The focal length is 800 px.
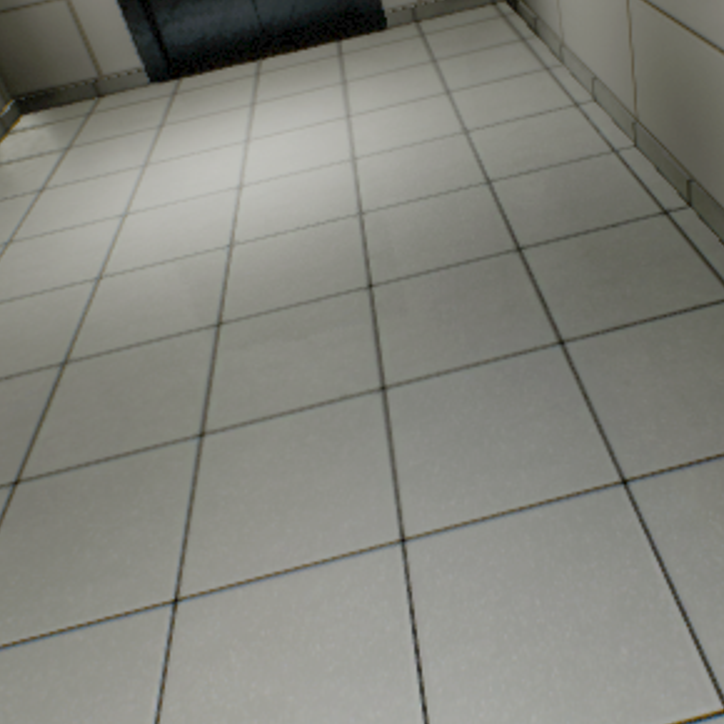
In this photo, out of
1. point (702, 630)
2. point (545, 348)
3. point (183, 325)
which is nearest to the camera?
point (702, 630)

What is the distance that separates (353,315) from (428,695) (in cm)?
121

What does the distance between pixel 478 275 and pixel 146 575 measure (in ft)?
4.06

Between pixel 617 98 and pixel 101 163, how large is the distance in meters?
2.54

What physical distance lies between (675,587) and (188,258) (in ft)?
6.91

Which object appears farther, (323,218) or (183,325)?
(323,218)

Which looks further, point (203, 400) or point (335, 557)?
point (203, 400)

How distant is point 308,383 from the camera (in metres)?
2.32

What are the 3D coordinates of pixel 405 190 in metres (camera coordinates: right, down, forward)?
(0.18, -0.68, 3.05)

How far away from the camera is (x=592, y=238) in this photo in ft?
8.18

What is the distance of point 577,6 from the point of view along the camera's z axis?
10.3ft

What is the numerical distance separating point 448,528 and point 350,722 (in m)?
0.42

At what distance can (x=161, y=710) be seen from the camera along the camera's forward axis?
5.60 feet

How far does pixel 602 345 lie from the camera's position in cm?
211

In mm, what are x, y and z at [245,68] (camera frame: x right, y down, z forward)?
(-702, -1798, 4739)

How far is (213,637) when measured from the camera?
5.88 feet

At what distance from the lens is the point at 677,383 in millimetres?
1942

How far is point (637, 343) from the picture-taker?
6.83 ft

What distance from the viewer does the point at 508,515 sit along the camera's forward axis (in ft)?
5.91

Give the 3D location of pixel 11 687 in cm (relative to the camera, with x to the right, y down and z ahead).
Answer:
(-69, 63, 184)

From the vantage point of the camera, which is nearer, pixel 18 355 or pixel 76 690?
pixel 76 690

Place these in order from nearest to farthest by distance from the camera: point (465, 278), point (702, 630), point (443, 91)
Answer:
point (702, 630)
point (465, 278)
point (443, 91)

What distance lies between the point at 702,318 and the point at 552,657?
40.0 inches
